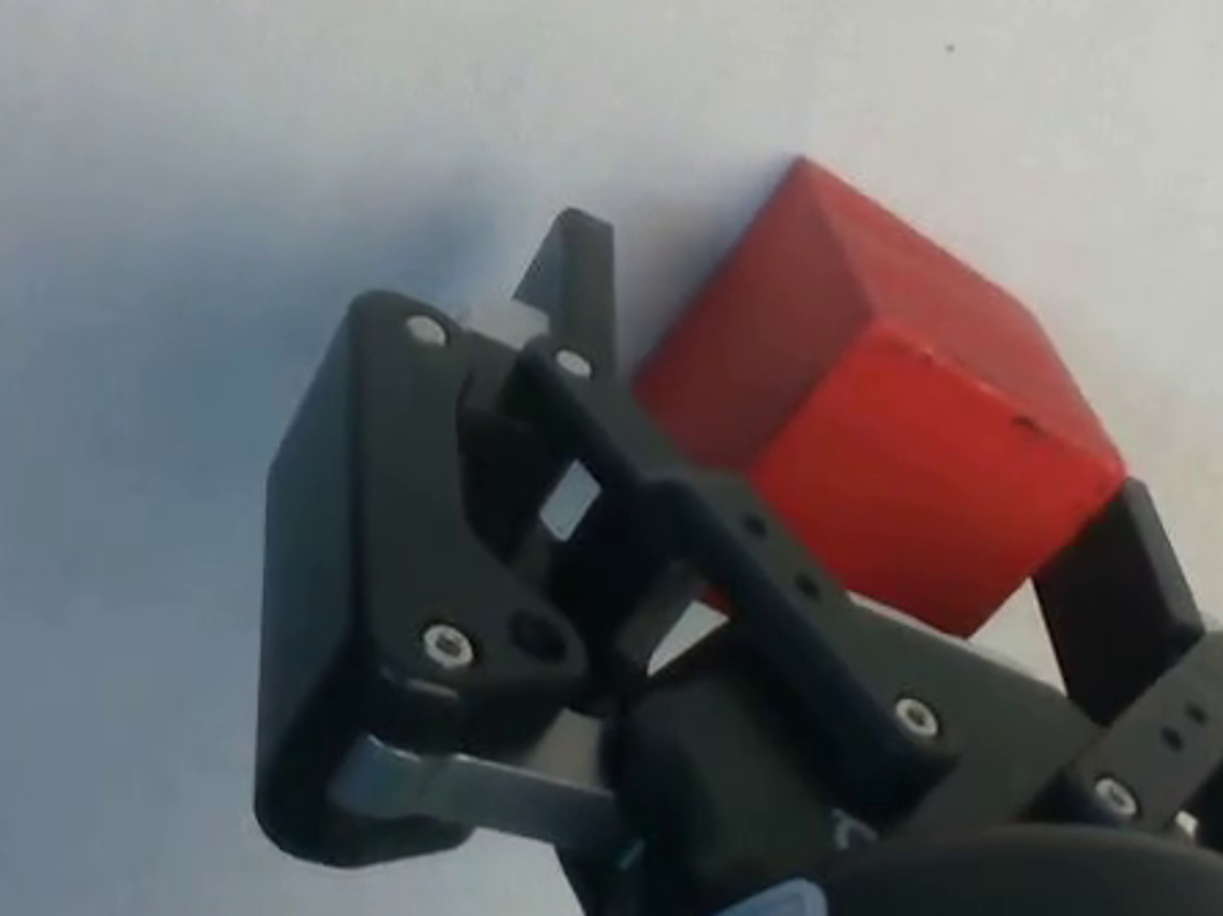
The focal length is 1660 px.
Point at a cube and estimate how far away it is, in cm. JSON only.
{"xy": [876, 434], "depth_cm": 22.4}
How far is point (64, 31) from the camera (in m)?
0.231
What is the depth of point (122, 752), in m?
0.313
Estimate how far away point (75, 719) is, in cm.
30.7
